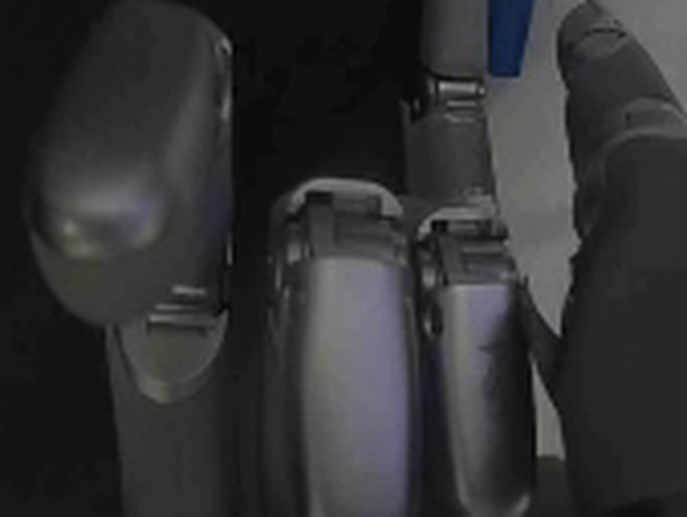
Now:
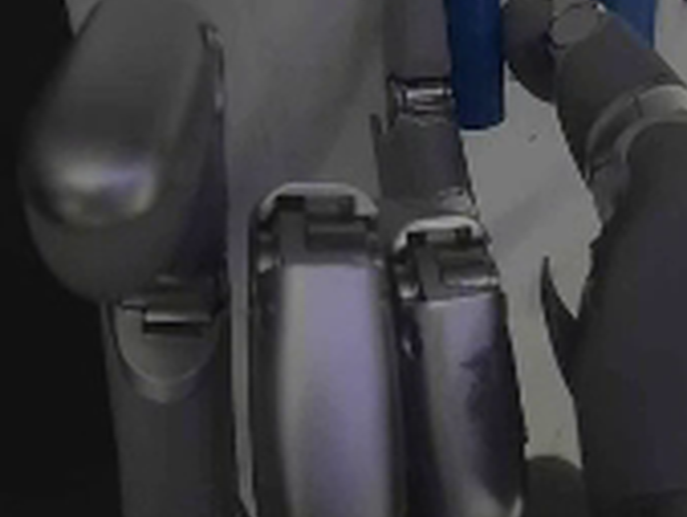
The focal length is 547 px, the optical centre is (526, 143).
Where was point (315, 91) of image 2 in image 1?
out of view
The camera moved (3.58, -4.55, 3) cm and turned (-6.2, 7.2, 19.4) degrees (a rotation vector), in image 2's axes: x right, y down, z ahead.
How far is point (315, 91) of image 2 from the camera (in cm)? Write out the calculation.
Same point in image 1: out of view, so can't triangulate
Depth by eye ≈ 13.2 cm
